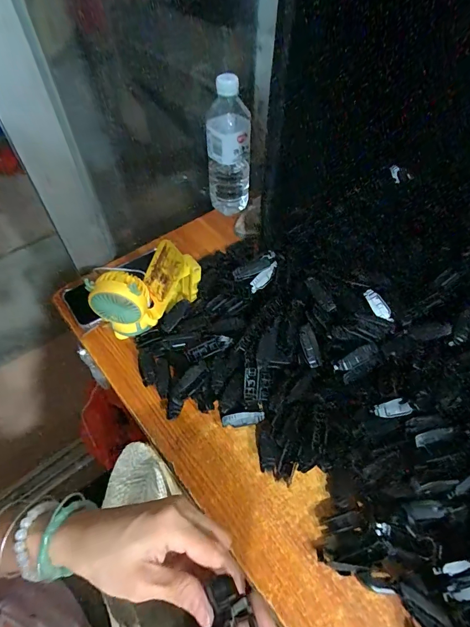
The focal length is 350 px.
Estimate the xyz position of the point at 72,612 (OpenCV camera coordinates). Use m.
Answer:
(-0.160, 0.294, 0.340)

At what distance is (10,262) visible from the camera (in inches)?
55.09

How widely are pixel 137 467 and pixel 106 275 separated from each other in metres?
0.249

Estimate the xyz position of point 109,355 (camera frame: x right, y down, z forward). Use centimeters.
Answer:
(-16.7, 5.6, 46.0)

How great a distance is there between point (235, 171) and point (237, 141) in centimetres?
5.3

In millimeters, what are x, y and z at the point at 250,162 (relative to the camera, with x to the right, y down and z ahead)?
(26, -251, 575)

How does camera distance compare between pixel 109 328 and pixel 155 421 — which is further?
pixel 109 328

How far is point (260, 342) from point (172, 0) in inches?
12.57

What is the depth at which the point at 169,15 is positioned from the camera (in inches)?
11.82

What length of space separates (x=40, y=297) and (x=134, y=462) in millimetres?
1062

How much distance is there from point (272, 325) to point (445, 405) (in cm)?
19.4

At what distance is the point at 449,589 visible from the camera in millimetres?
282

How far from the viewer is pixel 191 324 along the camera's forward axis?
441 millimetres

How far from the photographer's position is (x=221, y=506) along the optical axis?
35.2cm

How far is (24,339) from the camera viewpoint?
122.8 centimetres

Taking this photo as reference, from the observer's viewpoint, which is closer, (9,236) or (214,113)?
(214,113)

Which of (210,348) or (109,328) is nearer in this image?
(210,348)

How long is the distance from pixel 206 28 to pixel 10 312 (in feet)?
4.194

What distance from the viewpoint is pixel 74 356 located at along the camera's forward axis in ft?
3.994

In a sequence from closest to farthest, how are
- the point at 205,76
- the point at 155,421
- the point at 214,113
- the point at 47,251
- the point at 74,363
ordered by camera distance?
the point at 155,421 < the point at 205,76 < the point at 214,113 < the point at 74,363 < the point at 47,251

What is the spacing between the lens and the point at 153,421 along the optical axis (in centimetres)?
40.8

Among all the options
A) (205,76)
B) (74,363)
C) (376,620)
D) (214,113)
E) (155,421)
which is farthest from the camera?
(74,363)

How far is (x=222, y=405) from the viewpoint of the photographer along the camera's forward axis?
0.399m
